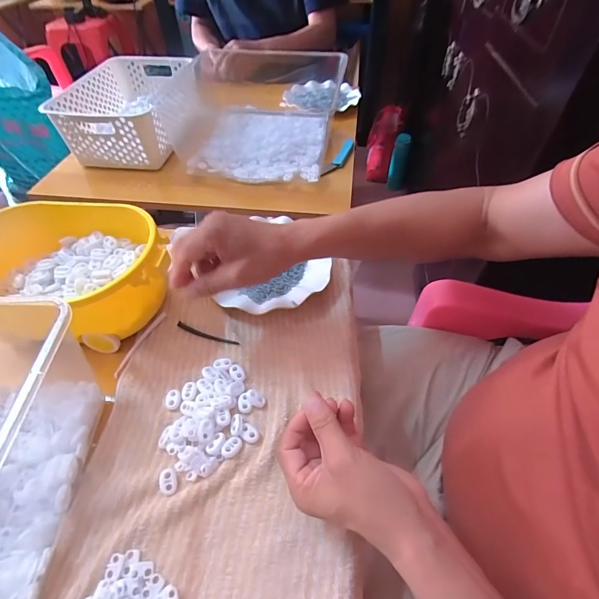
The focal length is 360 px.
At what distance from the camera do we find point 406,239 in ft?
1.303

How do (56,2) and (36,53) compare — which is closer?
(36,53)

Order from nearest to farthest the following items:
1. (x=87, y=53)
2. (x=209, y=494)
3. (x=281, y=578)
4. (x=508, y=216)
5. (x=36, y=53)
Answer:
1. (x=281, y=578)
2. (x=209, y=494)
3. (x=508, y=216)
4. (x=36, y=53)
5. (x=87, y=53)

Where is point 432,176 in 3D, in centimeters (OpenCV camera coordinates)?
(57.7, -53.4, 154.5)

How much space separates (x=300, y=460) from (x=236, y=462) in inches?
3.09

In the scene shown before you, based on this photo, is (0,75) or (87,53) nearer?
(0,75)

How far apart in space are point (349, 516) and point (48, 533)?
0.258 meters

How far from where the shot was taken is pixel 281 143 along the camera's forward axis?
0.719 m

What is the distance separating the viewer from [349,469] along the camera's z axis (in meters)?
0.263

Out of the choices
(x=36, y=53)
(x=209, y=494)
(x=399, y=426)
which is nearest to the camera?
(x=209, y=494)

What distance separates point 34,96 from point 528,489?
134.6 centimetres

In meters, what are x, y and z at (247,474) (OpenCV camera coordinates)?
(-0.049, 0.166, 0.337)

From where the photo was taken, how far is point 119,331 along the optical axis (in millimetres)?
410

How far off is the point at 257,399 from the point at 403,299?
85.6cm

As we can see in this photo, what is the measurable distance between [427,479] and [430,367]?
0.130 metres

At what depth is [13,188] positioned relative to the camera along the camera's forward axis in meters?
1.237

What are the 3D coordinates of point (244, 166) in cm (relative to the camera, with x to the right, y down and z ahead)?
(-10.7, -26.0, 69.1)

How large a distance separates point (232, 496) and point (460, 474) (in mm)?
212

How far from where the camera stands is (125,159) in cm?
68.2

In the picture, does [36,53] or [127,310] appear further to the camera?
[36,53]

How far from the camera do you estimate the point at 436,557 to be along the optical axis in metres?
0.239

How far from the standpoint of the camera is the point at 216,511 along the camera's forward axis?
31.8 centimetres

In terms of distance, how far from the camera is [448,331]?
0.498 metres
